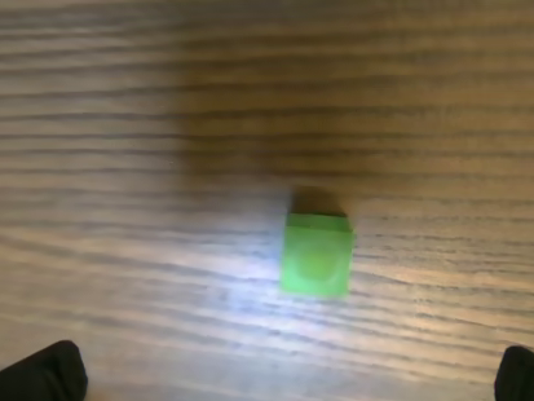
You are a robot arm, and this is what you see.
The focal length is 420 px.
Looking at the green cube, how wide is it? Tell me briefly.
Around 26 millimeters, I'd say.
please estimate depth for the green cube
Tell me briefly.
Depth: 165 millimeters.
